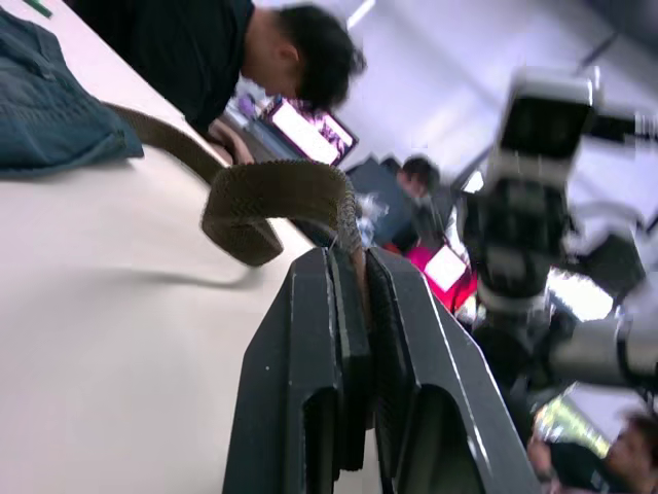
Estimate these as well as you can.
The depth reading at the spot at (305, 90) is 967 mm.
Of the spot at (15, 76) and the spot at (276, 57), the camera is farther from the spot at (276, 57).
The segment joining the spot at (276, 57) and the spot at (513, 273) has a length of 845 mm.
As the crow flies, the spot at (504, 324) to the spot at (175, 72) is 809 mm.
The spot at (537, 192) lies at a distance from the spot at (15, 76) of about 381 mm.
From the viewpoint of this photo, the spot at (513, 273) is 268 mm away.
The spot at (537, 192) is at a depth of 231 mm.
